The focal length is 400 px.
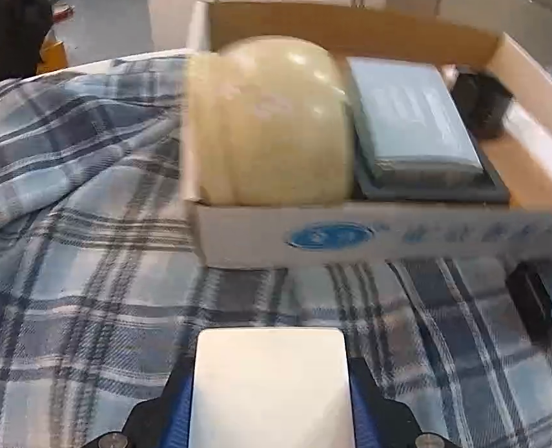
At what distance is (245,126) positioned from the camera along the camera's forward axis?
11.4 cm

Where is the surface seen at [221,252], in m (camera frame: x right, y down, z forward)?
(-0.020, 0.010, 0.142)

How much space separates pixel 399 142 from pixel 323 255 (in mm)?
54

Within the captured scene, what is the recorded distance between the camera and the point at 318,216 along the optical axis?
13.0 centimetres

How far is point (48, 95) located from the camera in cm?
18.9

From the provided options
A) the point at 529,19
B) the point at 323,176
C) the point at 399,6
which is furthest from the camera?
the point at 399,6

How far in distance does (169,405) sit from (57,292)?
8.3cm

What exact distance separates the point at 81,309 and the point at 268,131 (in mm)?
97

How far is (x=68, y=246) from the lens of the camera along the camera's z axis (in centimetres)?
15.5

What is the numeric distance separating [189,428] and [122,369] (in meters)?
0.044

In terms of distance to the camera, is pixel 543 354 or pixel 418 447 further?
pixel 543 354

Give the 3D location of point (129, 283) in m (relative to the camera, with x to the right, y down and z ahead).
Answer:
(-0.058, 0.023, 0.148)

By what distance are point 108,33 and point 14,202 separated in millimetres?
2492

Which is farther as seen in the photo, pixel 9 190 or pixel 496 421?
pixel 9 190

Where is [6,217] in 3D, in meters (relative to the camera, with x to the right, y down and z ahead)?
(-0.125, -0.006, 0.153)

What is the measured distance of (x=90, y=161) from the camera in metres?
0.187

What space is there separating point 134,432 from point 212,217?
0.070 meters

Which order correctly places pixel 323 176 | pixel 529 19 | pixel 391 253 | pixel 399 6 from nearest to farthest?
pixel 323 176, pixel 391 253, pixel 529 19, pixel 399 6

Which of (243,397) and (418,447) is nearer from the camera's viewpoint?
(418,447)

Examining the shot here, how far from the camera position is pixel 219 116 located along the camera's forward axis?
0.113 meters

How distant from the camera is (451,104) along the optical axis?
164 mm

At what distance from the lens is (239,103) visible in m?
0.114

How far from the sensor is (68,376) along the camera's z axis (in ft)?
0.387
